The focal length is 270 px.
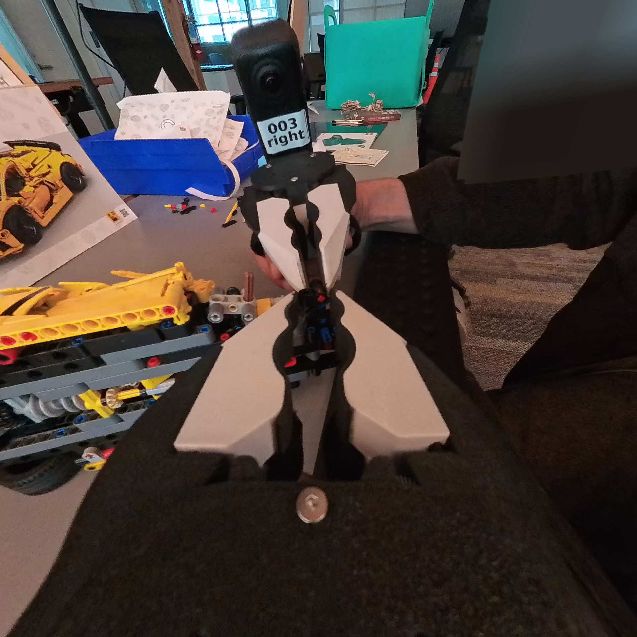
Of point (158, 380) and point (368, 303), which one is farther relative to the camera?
point (368, 303)

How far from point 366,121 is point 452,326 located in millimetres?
1046

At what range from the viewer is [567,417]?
0.27m

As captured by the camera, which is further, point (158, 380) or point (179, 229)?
point (179, 229)

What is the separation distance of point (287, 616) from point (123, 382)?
137 millimetres

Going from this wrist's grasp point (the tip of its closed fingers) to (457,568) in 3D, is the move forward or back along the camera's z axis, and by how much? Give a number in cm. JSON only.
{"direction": "back", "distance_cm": 11.0}

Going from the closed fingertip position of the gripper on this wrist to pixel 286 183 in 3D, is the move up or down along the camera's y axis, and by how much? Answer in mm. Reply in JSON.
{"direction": "up", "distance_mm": 93}

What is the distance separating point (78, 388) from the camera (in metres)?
0.13

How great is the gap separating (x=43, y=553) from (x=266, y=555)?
8.39 inches

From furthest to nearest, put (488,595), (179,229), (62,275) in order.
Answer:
(179,229) > (62,275) > (488,595)

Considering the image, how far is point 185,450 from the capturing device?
0.06 m

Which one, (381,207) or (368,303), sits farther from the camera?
(381,207)

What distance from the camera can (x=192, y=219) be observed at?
0.47 m

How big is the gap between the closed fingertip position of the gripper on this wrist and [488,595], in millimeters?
128

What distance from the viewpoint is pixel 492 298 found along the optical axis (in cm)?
129.9

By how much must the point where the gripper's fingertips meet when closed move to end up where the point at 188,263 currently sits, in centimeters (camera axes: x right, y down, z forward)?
(-17.9, -6.1, 21.5)

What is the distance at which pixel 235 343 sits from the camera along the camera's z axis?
3.77 inches

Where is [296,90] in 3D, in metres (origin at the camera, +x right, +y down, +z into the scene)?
(-0.016, -0.165, 0.193)

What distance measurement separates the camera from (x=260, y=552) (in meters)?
0.04

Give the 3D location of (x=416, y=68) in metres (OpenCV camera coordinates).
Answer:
(0.378, -0.965, 1.033)

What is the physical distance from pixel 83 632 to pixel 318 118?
1368mm

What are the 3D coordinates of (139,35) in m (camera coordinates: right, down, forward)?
(-0.742, -1.172, 1.108)

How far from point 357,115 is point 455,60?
0.44 m

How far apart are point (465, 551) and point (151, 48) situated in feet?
5.89

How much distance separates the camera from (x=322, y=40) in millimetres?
3404

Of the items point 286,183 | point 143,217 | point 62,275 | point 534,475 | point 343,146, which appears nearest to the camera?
point 286,183

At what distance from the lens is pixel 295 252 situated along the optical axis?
6.45 inches
